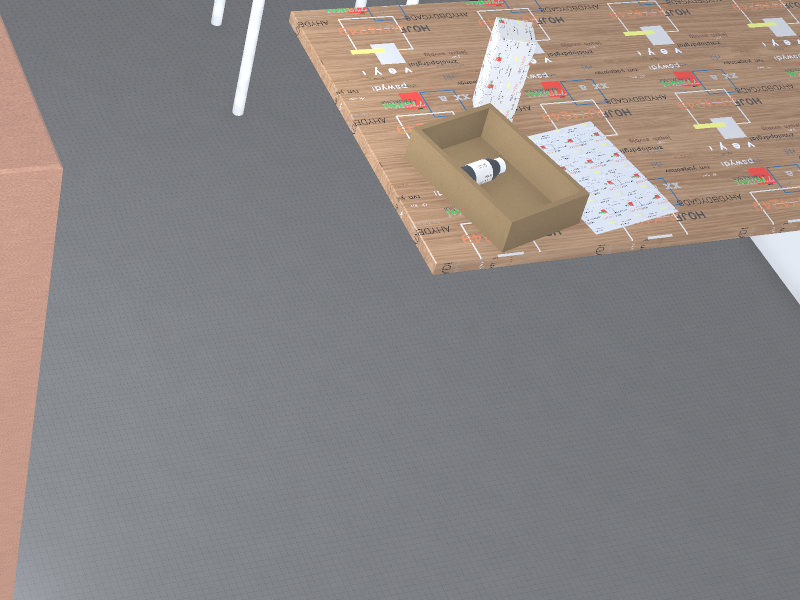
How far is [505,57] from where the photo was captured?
3737 millimetres

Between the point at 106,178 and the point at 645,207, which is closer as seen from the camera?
the point at 645,207

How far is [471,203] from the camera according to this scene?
141.07 inches

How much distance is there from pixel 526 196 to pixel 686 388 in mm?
897

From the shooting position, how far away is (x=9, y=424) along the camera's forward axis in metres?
2.644

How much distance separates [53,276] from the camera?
13.828ft

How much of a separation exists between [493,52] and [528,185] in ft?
0.894

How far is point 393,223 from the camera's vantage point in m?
4.594

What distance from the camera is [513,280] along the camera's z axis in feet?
14.868

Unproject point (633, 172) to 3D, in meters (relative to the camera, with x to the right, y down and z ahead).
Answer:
(0.467, -0.255, 3.826)

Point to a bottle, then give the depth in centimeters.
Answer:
(485, 169), 366.0 centimeters

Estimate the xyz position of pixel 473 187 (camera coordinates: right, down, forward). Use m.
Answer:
(0.137, -0.210, 3.564)

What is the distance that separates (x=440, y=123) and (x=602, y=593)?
100.9 cm

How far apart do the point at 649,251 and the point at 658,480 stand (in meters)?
0.774

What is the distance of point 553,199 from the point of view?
368.8cm

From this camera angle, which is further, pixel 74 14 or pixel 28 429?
pixel 74 14

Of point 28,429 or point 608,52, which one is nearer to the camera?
point 28,429

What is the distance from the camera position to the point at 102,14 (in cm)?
497.1
